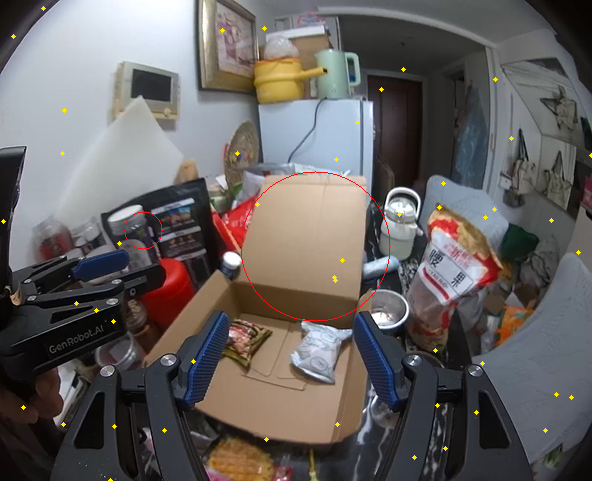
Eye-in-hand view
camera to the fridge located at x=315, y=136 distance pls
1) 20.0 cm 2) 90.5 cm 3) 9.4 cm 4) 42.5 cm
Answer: 2
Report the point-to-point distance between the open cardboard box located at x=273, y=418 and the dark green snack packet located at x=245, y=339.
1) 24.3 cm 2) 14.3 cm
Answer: 2
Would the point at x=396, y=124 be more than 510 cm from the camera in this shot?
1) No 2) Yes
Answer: 1
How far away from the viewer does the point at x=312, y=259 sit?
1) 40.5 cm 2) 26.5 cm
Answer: 1
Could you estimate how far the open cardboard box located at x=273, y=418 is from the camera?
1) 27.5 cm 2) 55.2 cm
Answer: 1
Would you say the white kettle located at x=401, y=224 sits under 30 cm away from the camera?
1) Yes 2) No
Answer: 2
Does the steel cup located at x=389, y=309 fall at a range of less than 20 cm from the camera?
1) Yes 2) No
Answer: 2
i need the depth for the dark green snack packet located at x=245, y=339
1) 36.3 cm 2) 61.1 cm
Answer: 1
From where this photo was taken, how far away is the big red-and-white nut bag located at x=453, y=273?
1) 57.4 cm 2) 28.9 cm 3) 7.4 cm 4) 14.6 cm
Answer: 2
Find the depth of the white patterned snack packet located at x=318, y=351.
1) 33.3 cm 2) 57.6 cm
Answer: 1
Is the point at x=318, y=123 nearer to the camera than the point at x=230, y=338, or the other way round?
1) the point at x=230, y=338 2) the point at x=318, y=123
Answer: 1
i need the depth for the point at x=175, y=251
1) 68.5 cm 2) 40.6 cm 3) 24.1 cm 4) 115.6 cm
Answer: 2
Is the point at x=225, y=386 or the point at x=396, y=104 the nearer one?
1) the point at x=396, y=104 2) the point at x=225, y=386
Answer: 2
